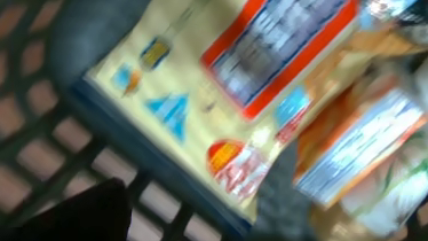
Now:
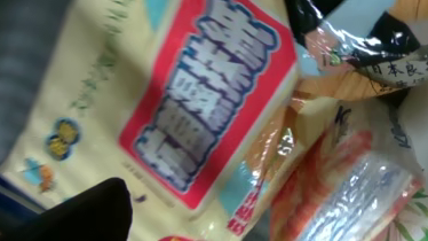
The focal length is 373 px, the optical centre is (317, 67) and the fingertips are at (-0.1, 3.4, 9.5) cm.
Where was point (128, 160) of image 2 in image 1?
[206, 75]
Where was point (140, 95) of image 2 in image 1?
[226, 27]
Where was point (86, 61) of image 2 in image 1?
out of view
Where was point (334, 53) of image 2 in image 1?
[386, 13]
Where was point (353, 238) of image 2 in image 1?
[370, 153]
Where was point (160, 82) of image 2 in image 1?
[246, 18]
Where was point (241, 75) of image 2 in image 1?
[312, 21]
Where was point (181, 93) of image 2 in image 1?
[260, 29]
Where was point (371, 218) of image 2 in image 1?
[386, 140]
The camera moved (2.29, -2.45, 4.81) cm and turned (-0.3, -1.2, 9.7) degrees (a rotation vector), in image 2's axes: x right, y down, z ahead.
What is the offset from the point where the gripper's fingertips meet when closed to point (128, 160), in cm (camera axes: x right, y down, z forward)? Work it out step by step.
Match in image 1: (206, 75)
Lens distortion: small
Without the rotation = (206, 75) rotated by (0.3, 1.2, -9.7) degrees = (217, 91)
Parallax in x = 217 − 128 = 89 px
Pixels from centre = 217 − 317 = -100 px
Depth = (focal length × move right − pixels from centre × move ahead) / parallax = (373 × 2.29 − (-100) × 4.81) / 89 = (854.17 − (-481)) / 89 = 1335.17 / 89 = 15.0 cm
Right of the camera = (x − centre x) × depth / focal length = (128 − 317) × 15.0 / 373 = -7.6 cm
Down from the camera = (y − centre y) × depth / focal length = (160 − 67) × 15.0 / 373 = 3.7 cm
Offset = (right, down, depth) − fingertips = (-7.6, 3.7, 15.0) − (-0.1, 3.4, 9.5) = (-7.5, 0.3, 5.5) cm
If I closed now, would that point be between the fingertips? no
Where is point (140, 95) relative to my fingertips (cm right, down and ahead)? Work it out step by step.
Match in image 1: (226, 27)
Lens distortion: small
Without the rotation = (226, 27) rotated by (0.3, 1.2, -9.7) degrees = (229, 40)
Parallax in x = 229 − 140 = 89 px
Pixels from centre = 229 − 317 = -88 px
Depth = (focal length × move right − pixels from centre × move ahead) / parallax = (373 × 2.29 − (-88) × 4.81) / 89 = (854.17 − (-423.28)) / 89 = 1277.45 / 89 = 14.4 cm
Right of the camera = (x − centre x) × depth / focal length = (140 − 317) × 14.4 / 373 = -6.8 cm
Down from the camera = (y − centre y) × depth / focal length = (95 − 67) × 14.4 / 373 = 1.1 cm
Offset = (right, down, depth) − fingertips = (-6.8, 1.1, 14.4) − (-0.1, 3.4, 9.5) = (-6.7, -2.3, 4.9) cm
If I closed now, would that point be between the fingertips? no
